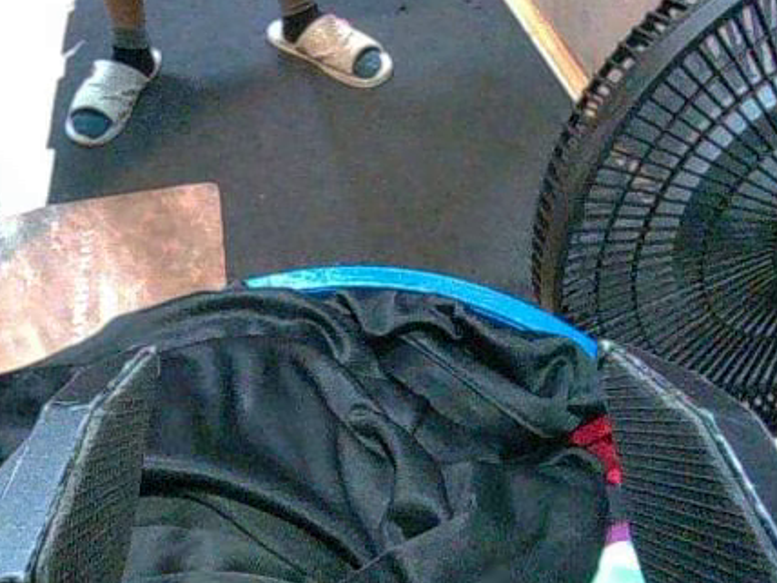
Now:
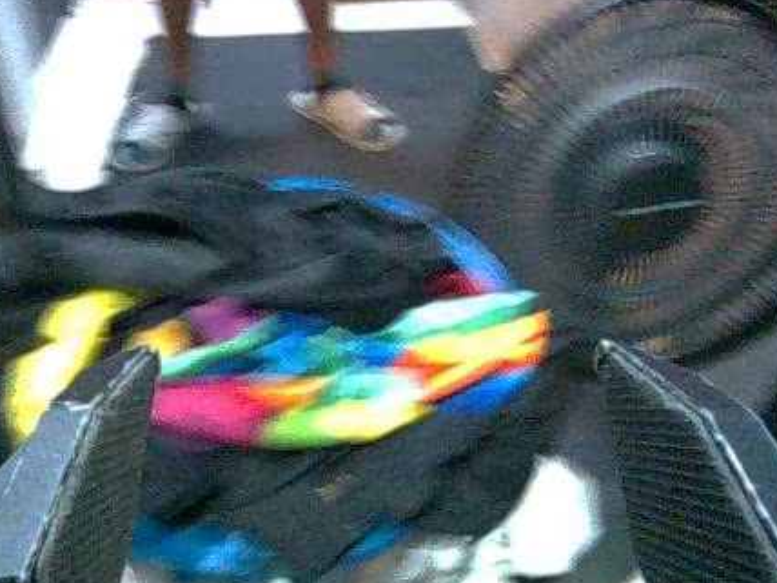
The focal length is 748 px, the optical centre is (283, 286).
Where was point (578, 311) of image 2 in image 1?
[723, 362]
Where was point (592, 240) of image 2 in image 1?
[753, 278]
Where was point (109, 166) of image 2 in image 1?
[60, 139]
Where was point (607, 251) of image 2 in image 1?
[771, 288]
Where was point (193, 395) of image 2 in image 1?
out of view
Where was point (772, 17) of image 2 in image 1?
out of view
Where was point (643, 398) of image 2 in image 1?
on the gripper
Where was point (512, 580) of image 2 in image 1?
out of view
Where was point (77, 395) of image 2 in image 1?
on the gripper
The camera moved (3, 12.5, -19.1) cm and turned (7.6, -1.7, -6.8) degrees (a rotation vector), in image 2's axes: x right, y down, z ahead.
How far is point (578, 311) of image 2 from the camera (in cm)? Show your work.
Same point in image 1: (723, 362)
Lens distortion: small
With the camera's turn undone = (723, 362) rotated by (-7.6, 1.7, 6.8) degrees = (747, 522)
Parallax in y = 522 - 311 = 211 px
Pixels from centre = 522 - 286 = 236 px
Depth = (focal length * move down - pixels from centre * move ahead) / parallax = (748 * 12.5 - 236 * (-19.1)) / 211 = (9350 - (-4507.6)) / 211 = 13857.6 / 211 = 65.7 cm
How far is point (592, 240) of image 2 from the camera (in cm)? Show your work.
Same point in image 1: (753, 278)
Lens distortion: small
With the camera's turn undone = (753, 278) rotated by (-7.6, 1.7, 6.8) degrees = (782, 437)
Parallax in y = 437 - 240 = 197 px
Pixels from centre = 437 - 286 = 151 px
Depth = (focal length * move down - pixels from centre * move ahead) / parallax = (748 * 12.5 - 151 * (-19.1)) / 197 = (9350 - (-2884.1)) / 197 = 12234.1 / 197 = 62.1 cm
